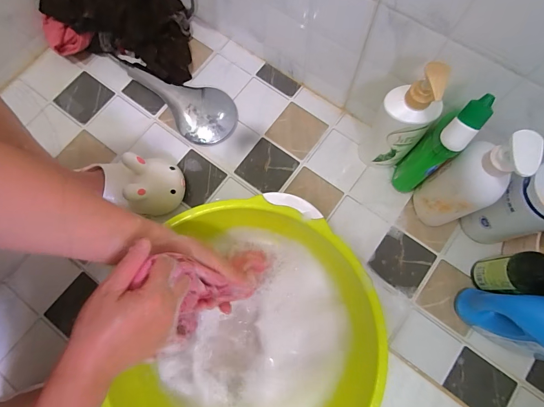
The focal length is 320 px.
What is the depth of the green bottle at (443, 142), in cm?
48.8
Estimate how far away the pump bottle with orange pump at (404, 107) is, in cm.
50.7
